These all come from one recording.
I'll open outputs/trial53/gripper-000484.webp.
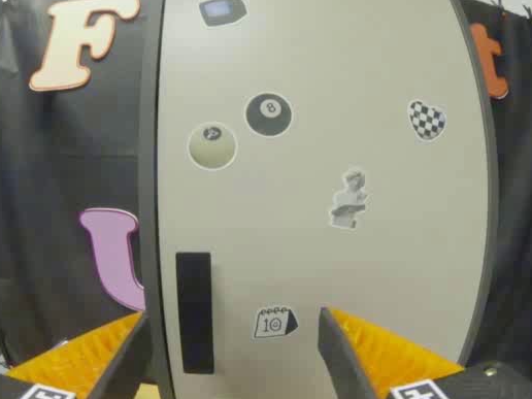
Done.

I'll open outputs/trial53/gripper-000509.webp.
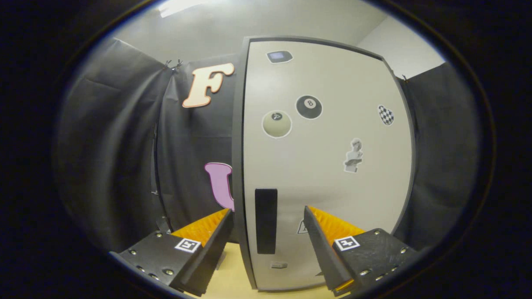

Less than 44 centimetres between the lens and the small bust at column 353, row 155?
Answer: Yes
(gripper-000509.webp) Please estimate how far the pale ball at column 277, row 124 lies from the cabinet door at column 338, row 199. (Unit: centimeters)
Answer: About 17.0 centimetres apart.
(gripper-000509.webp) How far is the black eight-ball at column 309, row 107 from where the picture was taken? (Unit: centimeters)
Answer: Its depth is about 21.3 centimetres.
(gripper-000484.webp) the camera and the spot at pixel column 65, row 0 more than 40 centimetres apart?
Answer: Yes
